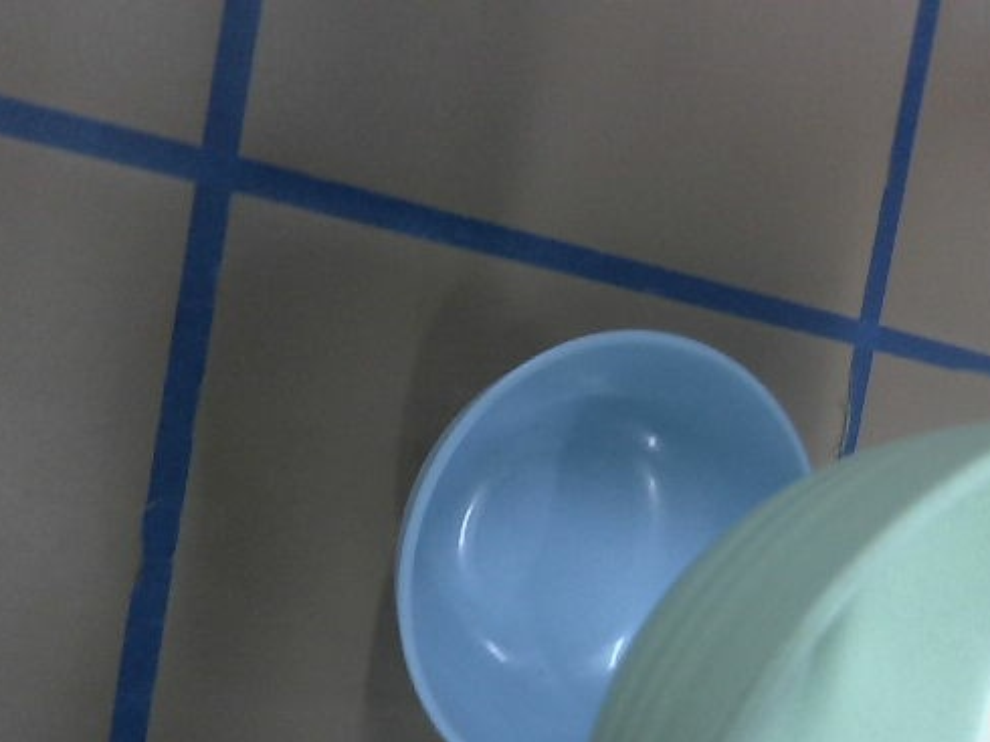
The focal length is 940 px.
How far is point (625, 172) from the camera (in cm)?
31.3
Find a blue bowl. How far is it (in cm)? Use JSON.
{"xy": [576, 486], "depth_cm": 31.1}
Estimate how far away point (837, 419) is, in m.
0.361
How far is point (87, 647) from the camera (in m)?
0.268
